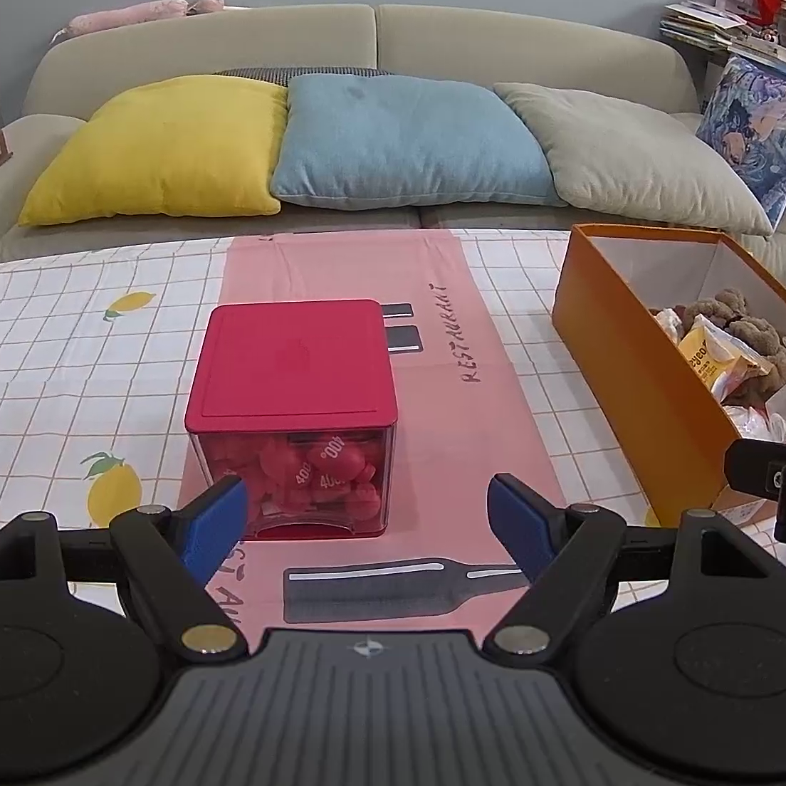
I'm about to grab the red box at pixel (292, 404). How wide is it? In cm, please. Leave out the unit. 12
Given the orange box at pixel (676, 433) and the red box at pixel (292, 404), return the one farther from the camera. orange box
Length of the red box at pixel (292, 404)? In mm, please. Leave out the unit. 166
